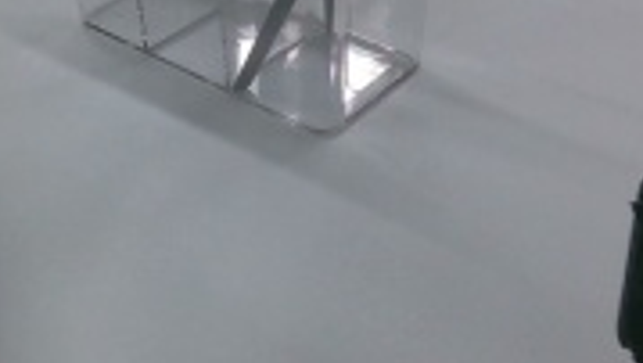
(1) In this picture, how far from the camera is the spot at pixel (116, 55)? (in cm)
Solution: The spot at pixel (116, 55) sits about 28.8cm away.
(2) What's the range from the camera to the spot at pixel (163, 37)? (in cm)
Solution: About 27.3cm.
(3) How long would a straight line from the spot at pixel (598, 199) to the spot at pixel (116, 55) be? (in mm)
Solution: approx 174mm
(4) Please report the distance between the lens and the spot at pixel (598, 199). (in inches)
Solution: Roughly 9.1in from the viewpoint.
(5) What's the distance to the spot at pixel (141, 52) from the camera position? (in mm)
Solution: Maybe 290mm.
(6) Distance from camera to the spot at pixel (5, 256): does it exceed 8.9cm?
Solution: yes
